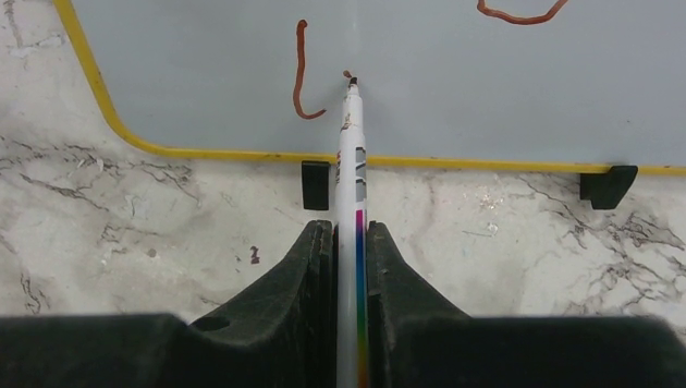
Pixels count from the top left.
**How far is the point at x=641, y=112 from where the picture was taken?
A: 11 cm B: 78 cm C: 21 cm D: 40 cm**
C

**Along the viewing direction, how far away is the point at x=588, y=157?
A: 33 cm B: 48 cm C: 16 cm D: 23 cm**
D

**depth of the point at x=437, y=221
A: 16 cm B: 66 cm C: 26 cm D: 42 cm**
C

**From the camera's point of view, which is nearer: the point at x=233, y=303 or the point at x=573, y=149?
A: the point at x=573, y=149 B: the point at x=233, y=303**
B

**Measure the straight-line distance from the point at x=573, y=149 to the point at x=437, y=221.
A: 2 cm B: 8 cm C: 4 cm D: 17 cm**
B

